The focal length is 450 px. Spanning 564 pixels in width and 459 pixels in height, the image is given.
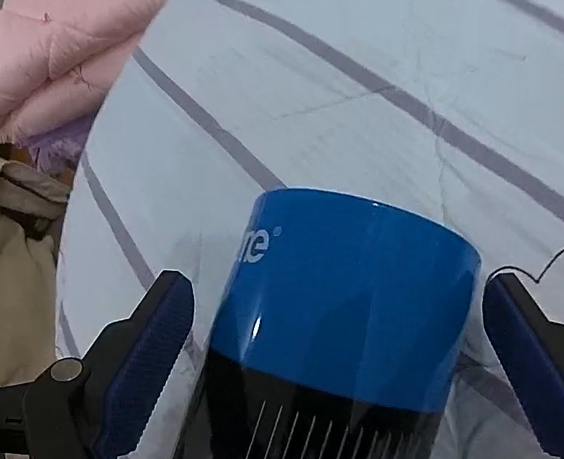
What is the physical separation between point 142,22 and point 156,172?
0.57 m

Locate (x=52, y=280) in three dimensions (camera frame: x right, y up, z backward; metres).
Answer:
(-0.377, -0.095, -0.669)

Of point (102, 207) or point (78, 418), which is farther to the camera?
point (102, 207)

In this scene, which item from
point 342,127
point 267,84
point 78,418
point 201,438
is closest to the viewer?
point 78,418

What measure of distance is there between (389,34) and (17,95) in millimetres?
899

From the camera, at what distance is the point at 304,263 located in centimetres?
9.6

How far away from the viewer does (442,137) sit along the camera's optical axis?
0.496ft

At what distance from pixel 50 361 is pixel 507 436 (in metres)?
0.70

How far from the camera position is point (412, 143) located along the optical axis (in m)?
0.15

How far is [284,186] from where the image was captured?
0.17 m

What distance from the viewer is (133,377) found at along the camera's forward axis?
0.08 meters

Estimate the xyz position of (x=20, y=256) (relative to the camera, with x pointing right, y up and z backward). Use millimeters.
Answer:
(-435, -60, -657)

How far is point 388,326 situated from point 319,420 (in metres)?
0.03

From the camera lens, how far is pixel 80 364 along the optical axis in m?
0.08

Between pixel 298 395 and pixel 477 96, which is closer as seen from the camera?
pixel 298 395

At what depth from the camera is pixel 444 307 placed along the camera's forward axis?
9.7 cm

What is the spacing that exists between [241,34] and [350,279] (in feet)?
0.56

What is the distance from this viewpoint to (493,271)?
12.9 centimetres

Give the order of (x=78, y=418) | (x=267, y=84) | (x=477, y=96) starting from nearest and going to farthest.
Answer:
(x=78, y=418) < (x=477, y=96) < (x=267, y=84)

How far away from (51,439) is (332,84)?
16.4 cm

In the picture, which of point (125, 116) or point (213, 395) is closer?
point (213, 395)

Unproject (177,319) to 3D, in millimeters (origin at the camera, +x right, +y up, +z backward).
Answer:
(-26, -23, -111)

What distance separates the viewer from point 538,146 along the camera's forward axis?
13.3 centimetres
